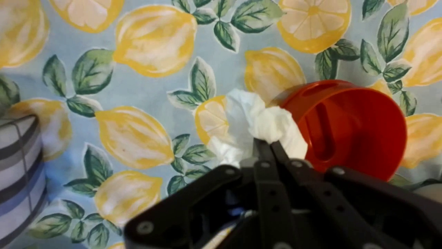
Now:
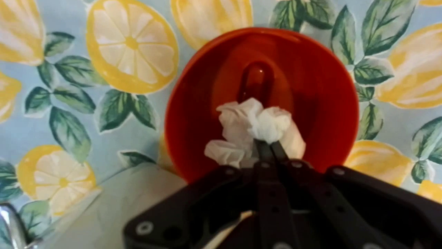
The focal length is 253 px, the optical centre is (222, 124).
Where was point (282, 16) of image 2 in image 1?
[322, 62]
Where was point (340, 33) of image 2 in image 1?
[366, 57]
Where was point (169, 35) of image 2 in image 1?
hidden
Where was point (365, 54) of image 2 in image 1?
[386, 61]
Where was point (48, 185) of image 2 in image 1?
hidden
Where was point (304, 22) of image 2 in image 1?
[338, 60]
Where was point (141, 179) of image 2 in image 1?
hidden
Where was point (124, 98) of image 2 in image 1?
hidden
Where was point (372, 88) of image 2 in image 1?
[400, 81]
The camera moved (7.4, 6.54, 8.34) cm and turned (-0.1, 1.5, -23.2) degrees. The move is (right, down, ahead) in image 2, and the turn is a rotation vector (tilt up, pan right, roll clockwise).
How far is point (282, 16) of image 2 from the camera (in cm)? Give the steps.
Same point in image 1: (322, 62)
Lens distortion: small
With the camera's turn undone = (322, 62) rotated by (0.1, -1.5, 23.2) degrees = (331, 105)
Parallax in y = 105 - 16 = 89 px
Pixels from centre = 105 - 124 = -19 px
Depth = (focal length × move down - pixels from centre × move ahead) / parallax = (253 × 6.54 - (-19) × 8.34) / 89 = (1654.62 - (-158.46)) / 89 = 1813.08 / 89 = 20.4 cm
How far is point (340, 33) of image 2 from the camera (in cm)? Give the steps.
Same point in image 1: (366, 57)
Lens distortion: small
With the camera's turn undone = (366, 57) rotated by (0.1, -1.5, 23.2) degrees = (372, 117)
Parallax in y = 117 - 33 = 84 px
Pixels from centre = 117 - 124 = -7 px
Depth = (focal length × move down - pixels from centre × move ahead) / parallax = (253 × 6.54 - (-7) × 8.34) / 84 = (1654.62 - (-58.38)) / 84 = 1713 / 84 = 20.4 cm
